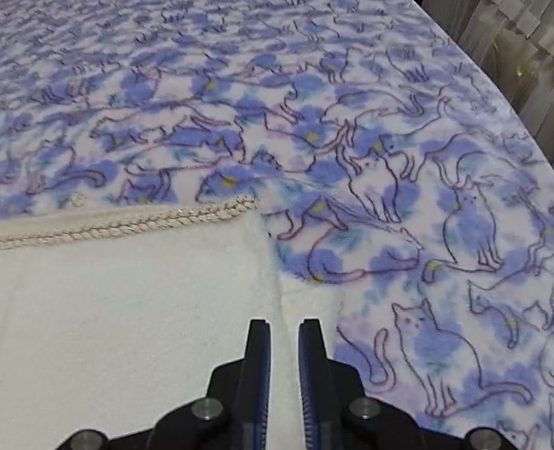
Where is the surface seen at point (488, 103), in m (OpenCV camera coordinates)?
(0.315, -0.181, 0.509)

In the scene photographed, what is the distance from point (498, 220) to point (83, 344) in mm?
425

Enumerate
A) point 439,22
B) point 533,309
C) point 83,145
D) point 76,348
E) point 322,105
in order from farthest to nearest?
point 439,22 → point 322,105 → point 83,145 → point 533,309 → point 76,348

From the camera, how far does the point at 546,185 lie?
16.32 inches

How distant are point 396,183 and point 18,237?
0.41 meters

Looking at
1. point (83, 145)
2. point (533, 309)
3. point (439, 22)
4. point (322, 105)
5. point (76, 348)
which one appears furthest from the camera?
point (439, 22)

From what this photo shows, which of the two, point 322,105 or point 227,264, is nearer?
point 227,264

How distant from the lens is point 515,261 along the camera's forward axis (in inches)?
13.98

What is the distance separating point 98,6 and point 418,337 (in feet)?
3.04

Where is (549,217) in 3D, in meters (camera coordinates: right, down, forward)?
(0.321, -0.009, 0.387)

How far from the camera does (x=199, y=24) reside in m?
0.66

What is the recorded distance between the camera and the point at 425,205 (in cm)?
40.0

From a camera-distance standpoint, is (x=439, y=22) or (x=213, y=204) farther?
(x=439, y=22)

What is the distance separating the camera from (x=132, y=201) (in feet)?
1.25

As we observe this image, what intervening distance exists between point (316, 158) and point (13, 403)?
39.5 cm

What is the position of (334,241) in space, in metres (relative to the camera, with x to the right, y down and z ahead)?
(0.053, 0.016, 0.365)

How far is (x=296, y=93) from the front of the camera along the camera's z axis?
1.663ft

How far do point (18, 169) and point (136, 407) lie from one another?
0.34 metres

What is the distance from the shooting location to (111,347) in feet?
0.95

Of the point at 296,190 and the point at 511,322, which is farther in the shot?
the point at 296,190

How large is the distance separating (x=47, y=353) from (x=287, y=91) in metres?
0.42

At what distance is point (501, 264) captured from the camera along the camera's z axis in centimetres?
35.5

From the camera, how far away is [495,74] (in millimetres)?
1062
